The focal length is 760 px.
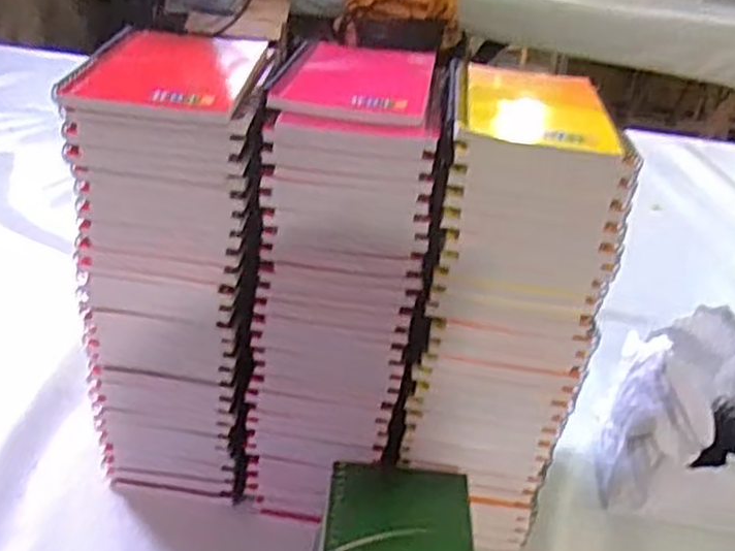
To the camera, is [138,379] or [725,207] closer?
[138,379]

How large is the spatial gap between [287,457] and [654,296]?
46.8 cm

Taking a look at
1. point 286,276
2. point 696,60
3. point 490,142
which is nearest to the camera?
point 490,142

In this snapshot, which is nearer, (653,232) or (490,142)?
(490,142)

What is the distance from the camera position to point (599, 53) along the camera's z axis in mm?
2461

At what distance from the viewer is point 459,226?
0.386 meters

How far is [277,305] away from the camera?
426mm

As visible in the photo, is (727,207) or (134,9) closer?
(727,207)

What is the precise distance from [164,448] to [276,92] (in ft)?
0.805

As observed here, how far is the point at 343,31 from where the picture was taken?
205.8 centimetres

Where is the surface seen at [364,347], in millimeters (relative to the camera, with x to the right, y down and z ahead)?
(-1, 41, 434)

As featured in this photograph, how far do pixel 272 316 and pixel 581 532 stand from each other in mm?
271

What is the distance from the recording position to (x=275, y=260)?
0.411 m

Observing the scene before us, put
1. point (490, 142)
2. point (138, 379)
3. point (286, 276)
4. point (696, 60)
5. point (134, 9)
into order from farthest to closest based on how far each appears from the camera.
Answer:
point (696, 60), point (134, 9), point (138, 379), point (286, 276), point (490, 142)

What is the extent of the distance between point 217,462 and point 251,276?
5.84 inches

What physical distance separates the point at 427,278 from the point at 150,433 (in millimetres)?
212

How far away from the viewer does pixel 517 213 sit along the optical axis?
382 mm

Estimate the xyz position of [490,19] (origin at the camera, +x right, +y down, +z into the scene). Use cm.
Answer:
(40.3, -83.8, 247.3)

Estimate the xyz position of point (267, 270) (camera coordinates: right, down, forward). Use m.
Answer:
(-0.055, -0.003, 0.415)

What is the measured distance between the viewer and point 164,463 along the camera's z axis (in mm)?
498

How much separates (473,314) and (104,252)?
0.203 metres

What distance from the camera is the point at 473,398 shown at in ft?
1.453

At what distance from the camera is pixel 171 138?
0.371 metres
